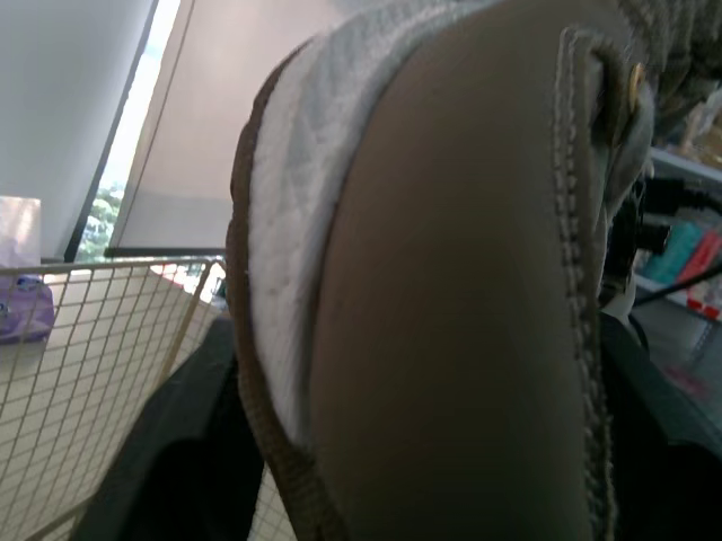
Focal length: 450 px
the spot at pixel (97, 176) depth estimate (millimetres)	968
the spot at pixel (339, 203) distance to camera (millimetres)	58
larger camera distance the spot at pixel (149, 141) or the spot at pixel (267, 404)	spot at pixel (149, 141)
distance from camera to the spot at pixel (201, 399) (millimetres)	63
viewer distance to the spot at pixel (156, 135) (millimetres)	1047
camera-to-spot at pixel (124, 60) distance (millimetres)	923
